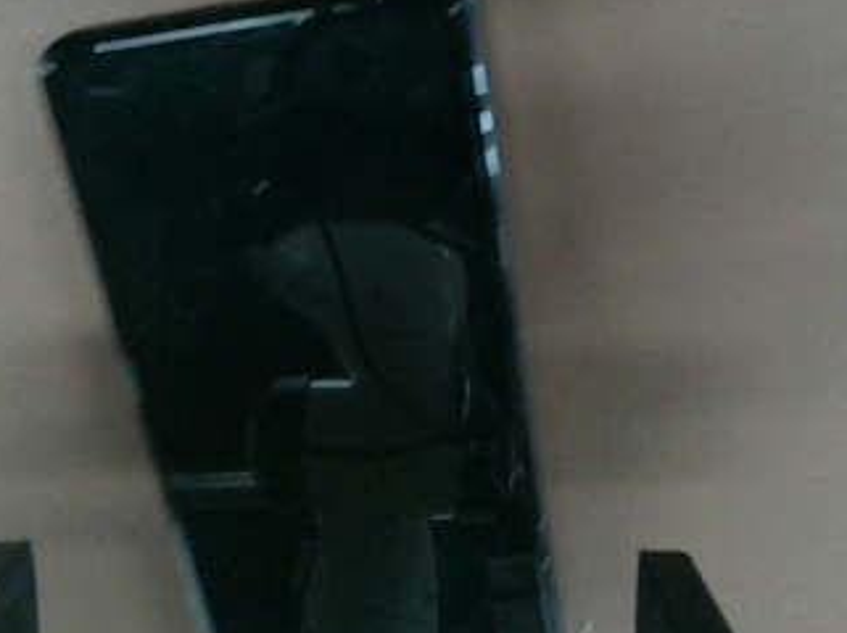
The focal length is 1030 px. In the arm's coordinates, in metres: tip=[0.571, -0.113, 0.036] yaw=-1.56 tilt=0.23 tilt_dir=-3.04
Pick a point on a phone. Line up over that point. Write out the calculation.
Phone: pixel (312, 346)
Where the gripper would land: (349, 476)
Error right in the picture ≈ -0.006 m
Error up in the picture ≈ 0.027 m
Picture right, in the arm's axes = (cos(yaw), sin(yaw)) = (cos(-1.56), sin(-1.56)) = (0.011, -1.000)
Picture up, in the arm's axes = (-sin(yaw), cos(yaw)) = (1.000, 0.011)
Move = error right × picture right + error up × picture up = -0.006 × (0.011, -1.000) + 0.027 × (1.000, 0.011) = (0.027, 0.006) m
Goal = tip + move = (0.571, -0.113) + (0.027, 0.006) = (0.598, -0.107) m
Distance to move = √(0.027² + 0.006²) = 0.028 m
Lined up before moving (within 0.02 m)? 0.028 ≥ 0.02, so no
